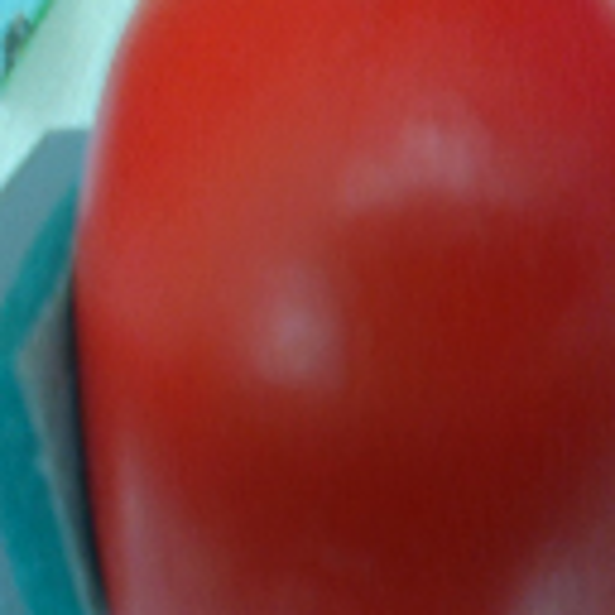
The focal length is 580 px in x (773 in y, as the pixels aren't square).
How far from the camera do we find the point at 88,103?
0.187 meters
